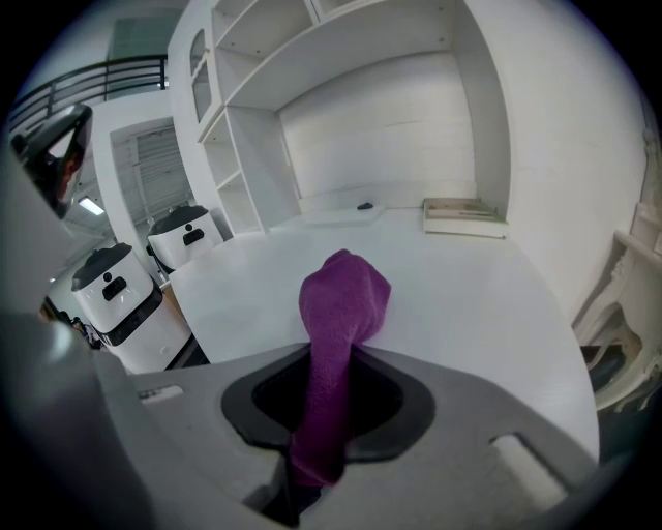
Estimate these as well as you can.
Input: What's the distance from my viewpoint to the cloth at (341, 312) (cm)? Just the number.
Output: 10.2
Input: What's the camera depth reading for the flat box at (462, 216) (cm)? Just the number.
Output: 23.5
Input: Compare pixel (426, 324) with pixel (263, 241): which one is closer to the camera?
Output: pixel (426, 324)
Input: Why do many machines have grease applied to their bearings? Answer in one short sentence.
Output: Grease reduces friction and wear between the moving parts.
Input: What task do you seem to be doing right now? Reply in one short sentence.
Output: I seem to be handling a purple cloth at a white desk, perhaps to wipe it or move it.
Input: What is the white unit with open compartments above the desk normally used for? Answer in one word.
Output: Storage
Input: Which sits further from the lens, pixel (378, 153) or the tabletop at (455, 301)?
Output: pixel (378, 153)
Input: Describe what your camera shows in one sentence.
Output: A gripper holds a piece of purple fabric over a white desk with shelving, while two white machines with dark tops stand off to the left.
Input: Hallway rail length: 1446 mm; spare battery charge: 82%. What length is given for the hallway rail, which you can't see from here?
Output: 1446 mm
